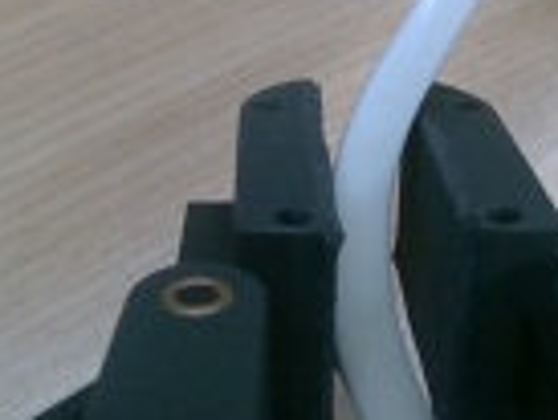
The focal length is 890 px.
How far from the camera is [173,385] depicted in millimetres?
63

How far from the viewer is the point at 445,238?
0.276 ft

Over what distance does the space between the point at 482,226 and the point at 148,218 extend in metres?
0.083

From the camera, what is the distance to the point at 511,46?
6.43 inches

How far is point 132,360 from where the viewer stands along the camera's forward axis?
6.6 cm

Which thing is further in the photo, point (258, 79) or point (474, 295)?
point (258, 79)

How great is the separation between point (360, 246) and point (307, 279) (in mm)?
14

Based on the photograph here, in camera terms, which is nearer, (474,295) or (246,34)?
(474,295)

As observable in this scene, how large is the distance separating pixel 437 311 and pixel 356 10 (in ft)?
0.308

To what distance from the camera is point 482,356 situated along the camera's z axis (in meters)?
0.080

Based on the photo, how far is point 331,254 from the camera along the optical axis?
8.0 cm

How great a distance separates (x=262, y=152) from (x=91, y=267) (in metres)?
0.063

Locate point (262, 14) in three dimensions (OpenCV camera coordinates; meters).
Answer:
(-0.003, -0.038, 0.167)

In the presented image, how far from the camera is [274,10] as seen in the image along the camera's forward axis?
16.8 cm

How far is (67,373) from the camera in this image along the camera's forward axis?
0.456 ft

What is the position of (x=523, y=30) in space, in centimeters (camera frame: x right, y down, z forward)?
(4.6, -3.4, 16.5)

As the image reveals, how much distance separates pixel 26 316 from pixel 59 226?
1.6cm

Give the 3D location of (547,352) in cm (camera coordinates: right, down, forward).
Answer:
(2.2, 1.2, 7.6)

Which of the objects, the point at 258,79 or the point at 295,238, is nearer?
the point at 295,238

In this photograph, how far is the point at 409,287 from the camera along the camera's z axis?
0.098m

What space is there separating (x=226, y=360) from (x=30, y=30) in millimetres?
118
